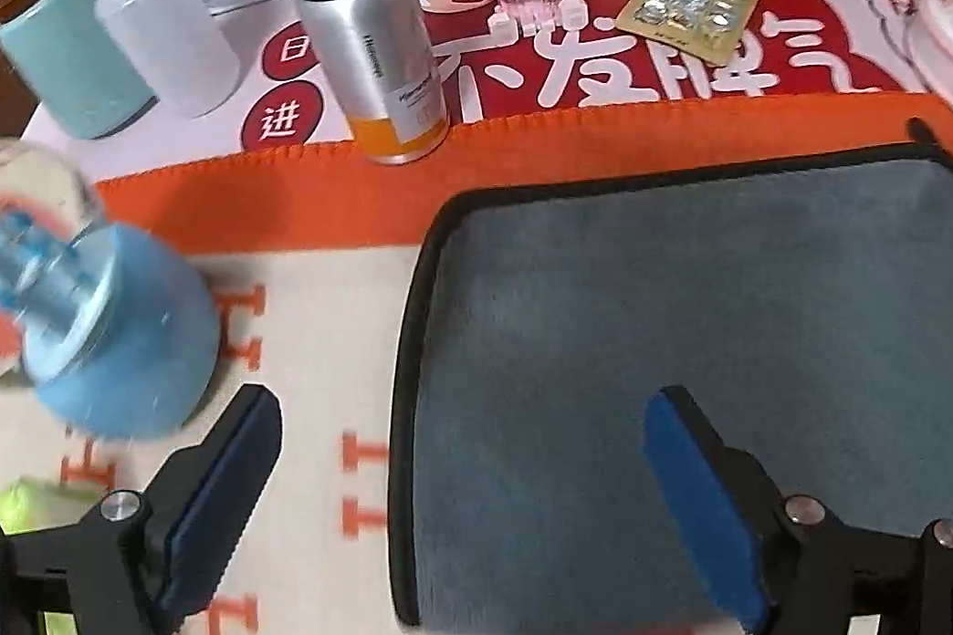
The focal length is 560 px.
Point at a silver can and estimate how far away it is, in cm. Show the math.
Position in the image: (373, 43)
Opposite edges: (319, 62), (427, 32)
Size in pixels = √((427 − 319)² + (62 − 32)²) = 112 px
Actual size ≈ 5.0 cm
Distance from the camera = focal length × actual size / size in pixels = 560 × 5.0 / 112 = 25.0 cm
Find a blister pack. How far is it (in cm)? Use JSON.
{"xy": [698, 4], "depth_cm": 30.6}
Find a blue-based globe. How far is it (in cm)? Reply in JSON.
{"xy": [59, 296], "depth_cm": 18.0}
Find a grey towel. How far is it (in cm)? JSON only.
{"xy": [717, 350], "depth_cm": 20.2}
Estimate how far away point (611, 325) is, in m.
0.217
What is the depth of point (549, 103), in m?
0.294
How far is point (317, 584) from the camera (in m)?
0.195
